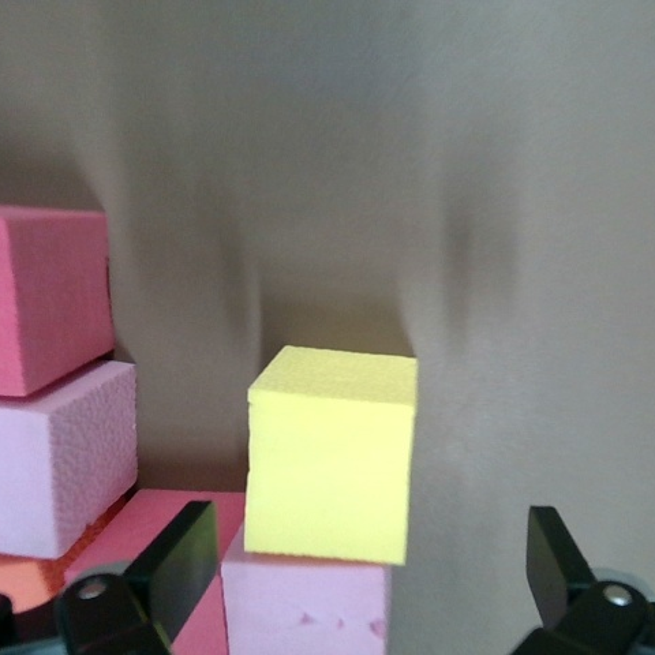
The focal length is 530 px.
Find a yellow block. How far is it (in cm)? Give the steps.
Pixel: (330, 422)
Edge pixels: (250, 449), (409, 460)
Span in pixels = sqrt((409 - 250)**2 + (460 - 449)**2) = 159 px
True span ~ 4.9 cm
Depth = focal length * true span / span in pixels = 530 * 4.9 / 159 = 16.3 cm
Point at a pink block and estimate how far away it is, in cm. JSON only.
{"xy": [37, 262], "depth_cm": 18.0}
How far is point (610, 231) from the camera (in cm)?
22.1
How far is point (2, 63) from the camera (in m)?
0.207
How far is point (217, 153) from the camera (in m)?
0.215
